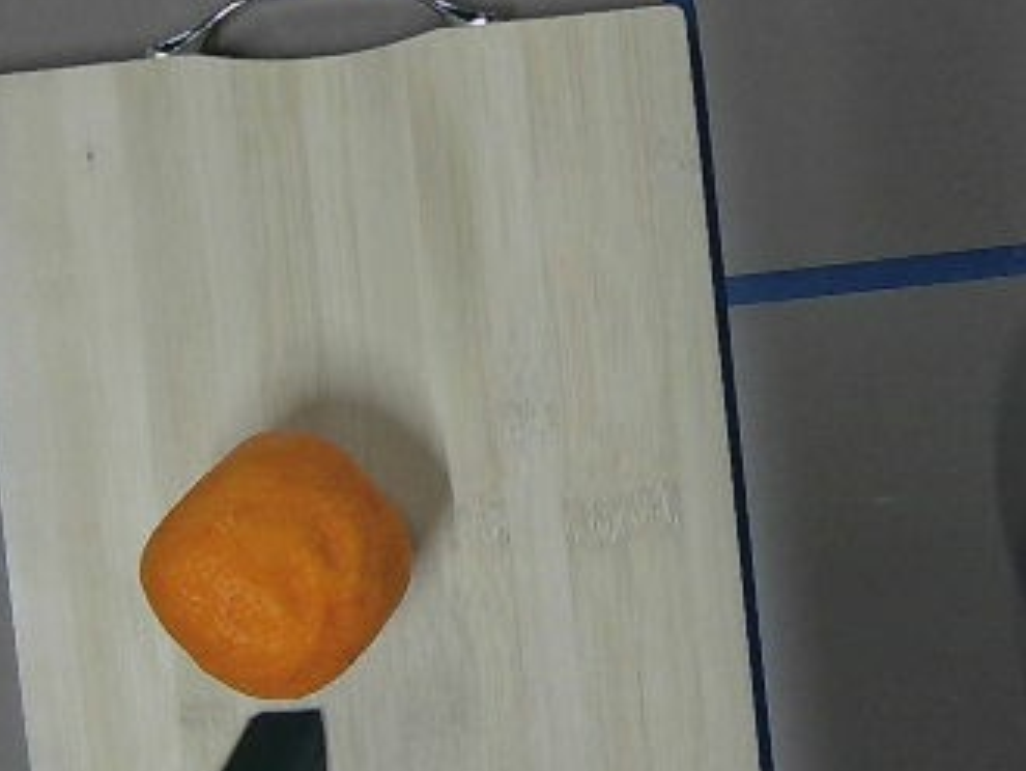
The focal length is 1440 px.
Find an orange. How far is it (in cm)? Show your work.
Location: (278, 567)
Opposite edges: (190, 656), (368, 478)
Apparent span = sqrt((368 - 190)^2 + (656 - 478)^2) = 252 px
Physical span ≈ 7.1 cm
Depth = focal length * physical span / apparent span = 1440 * 7.1 / 252 = 40.6 cm
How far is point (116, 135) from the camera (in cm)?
47.3
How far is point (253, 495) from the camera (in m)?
0.424
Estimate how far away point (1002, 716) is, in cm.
47.6
